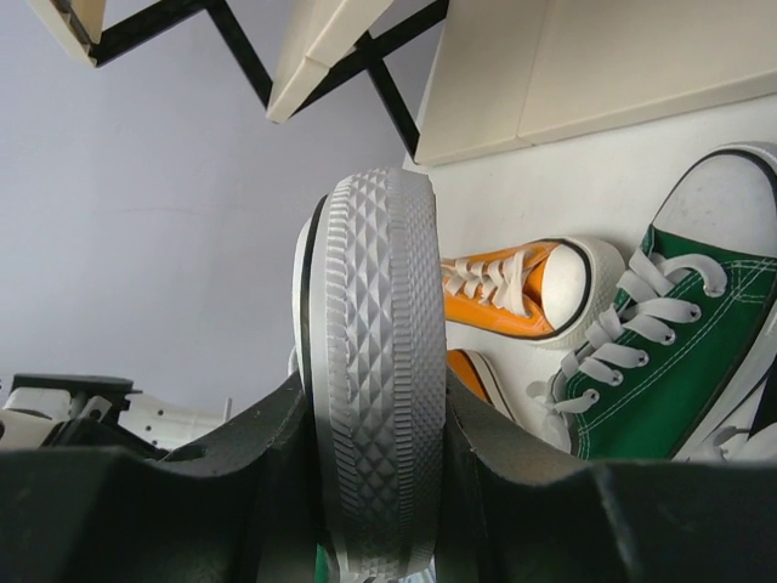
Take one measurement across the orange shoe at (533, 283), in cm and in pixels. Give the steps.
Physical span ≈ 8.0 cm
Edges: (531, 242), (538, 344)
Span in pixels = sqrt((538 - 531)^2 + (344 - 242)^2) = 102 px
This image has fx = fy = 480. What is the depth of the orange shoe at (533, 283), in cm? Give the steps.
Depth = focal length * physical span / span in pixels = 480 * 8.0 / 102 = 37.6 cm
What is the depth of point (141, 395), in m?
0.590
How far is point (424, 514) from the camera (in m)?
0.095
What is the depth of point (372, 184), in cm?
10.1
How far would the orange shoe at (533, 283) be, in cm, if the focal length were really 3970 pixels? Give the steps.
Depth = focal length * physical span / span in pixels = 3970 * 8.0 / 102 = 311.4 cm
